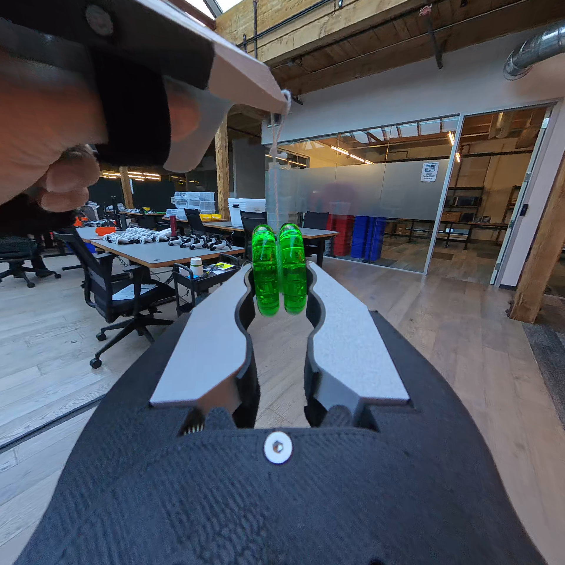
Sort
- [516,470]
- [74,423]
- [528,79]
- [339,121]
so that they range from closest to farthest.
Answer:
[516,470], [74,423], [528,79], [339,121]

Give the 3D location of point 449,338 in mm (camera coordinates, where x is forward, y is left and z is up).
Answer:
(2150, -1512, -508)

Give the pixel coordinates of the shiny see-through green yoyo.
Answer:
[279,269]

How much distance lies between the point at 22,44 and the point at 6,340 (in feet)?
9.54

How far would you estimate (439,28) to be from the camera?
3.24 m

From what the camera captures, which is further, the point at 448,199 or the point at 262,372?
the point at 448,199

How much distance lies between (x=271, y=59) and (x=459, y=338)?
4504 millimetres

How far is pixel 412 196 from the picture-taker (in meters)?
4.01

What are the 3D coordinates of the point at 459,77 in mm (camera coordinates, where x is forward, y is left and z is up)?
(3285, -2457, 2841)

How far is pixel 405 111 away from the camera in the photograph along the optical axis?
3.76 m

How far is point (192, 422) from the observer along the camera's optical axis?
61 millimetres

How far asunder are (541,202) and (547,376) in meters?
2.68

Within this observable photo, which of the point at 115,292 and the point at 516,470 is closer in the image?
the point at 516,470

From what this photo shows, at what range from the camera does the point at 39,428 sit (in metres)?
1.21

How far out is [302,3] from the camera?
10.223 feet

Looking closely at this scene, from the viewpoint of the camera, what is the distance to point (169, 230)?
2.49 meters

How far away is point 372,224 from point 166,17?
16.566 ft

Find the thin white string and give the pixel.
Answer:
(275,178)

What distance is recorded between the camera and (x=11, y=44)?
0.07 meters
